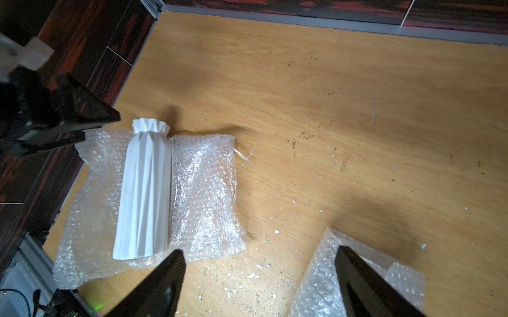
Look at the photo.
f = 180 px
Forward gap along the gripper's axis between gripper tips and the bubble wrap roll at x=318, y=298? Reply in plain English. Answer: About 0.048 m.
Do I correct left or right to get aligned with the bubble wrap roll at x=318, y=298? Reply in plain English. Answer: Looks like right.
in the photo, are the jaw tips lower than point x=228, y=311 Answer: No.
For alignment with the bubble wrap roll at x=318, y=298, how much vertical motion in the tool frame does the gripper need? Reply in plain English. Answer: A correction of 0.129 m down.
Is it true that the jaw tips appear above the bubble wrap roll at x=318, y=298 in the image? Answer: Yes.
